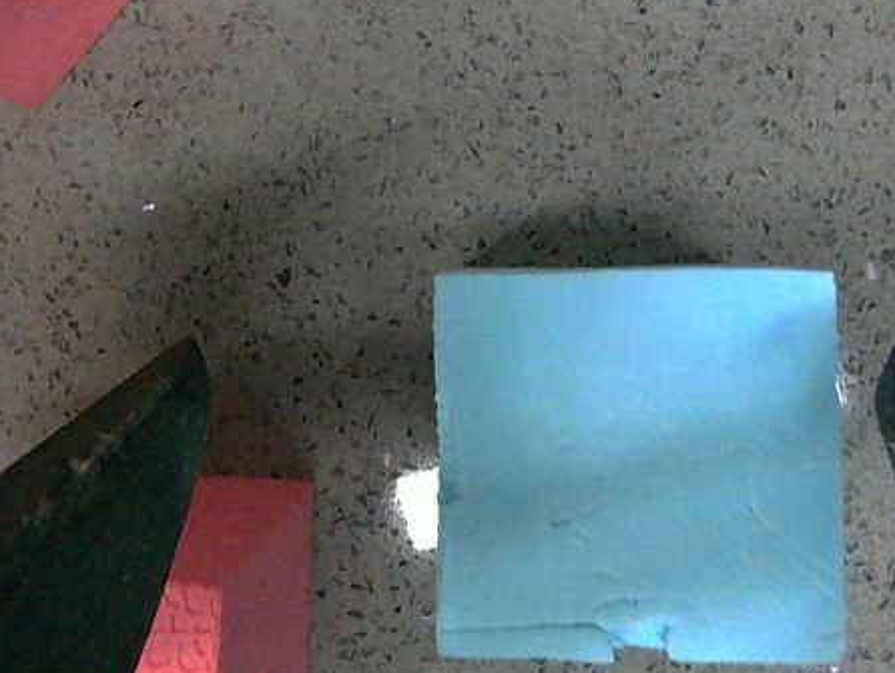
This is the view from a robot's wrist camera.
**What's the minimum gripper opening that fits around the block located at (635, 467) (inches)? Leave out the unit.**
2.3

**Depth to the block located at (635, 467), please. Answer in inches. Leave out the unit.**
4.5

